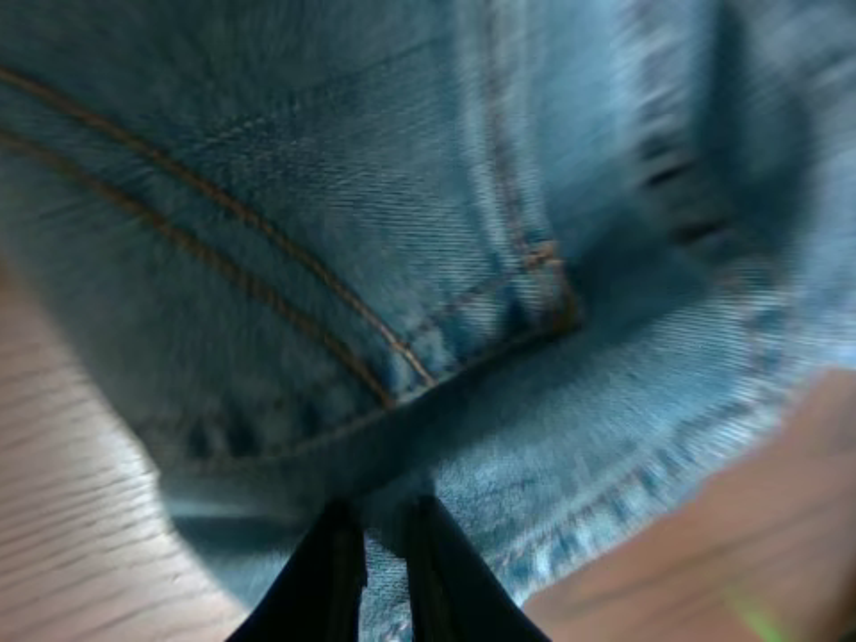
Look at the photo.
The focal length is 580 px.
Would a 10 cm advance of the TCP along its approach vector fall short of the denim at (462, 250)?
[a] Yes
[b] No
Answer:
b
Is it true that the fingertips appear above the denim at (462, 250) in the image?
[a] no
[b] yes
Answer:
a
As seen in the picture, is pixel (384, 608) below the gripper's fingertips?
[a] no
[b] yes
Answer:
b
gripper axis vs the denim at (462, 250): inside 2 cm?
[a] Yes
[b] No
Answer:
b
